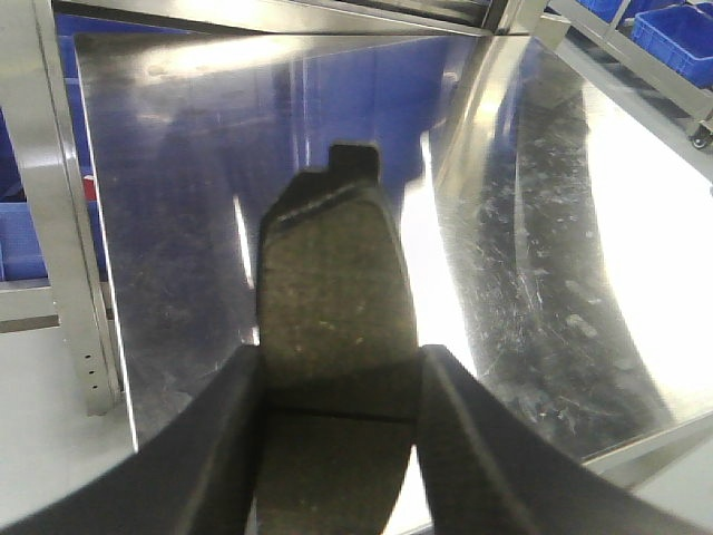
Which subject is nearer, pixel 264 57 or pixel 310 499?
pixel 310 499

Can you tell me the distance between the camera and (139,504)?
0.06 m

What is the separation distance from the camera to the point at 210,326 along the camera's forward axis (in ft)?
1.13

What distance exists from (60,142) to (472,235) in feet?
1.54

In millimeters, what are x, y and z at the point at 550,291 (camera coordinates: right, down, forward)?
(163, 37, 430)

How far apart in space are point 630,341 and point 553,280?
0.07 meters

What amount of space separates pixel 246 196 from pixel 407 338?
343 millimetres

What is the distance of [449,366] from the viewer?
107mm

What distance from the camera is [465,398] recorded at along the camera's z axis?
0.09m

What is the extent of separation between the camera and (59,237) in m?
0.71

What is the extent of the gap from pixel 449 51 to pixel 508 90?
0.10 m

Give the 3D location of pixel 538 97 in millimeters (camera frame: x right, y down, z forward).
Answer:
(236, -177, 664)

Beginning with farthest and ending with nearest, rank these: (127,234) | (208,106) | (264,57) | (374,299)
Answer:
(264,57)
(208,106)
(127,234)
(374,299)

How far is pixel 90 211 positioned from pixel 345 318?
0.67 meters

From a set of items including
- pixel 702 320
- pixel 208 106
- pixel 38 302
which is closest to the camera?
pixel 702 320

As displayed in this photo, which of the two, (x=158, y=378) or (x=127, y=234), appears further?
(x=127, y=234)

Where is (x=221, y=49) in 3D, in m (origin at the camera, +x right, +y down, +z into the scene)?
(-0.131, -0.212, 0.600)

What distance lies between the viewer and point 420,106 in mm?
600

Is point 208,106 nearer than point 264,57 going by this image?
Yes

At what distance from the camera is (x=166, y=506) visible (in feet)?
0.21

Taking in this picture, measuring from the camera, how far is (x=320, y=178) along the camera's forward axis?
10.6 cm

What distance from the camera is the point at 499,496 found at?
65mm

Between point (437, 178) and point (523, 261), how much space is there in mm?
112
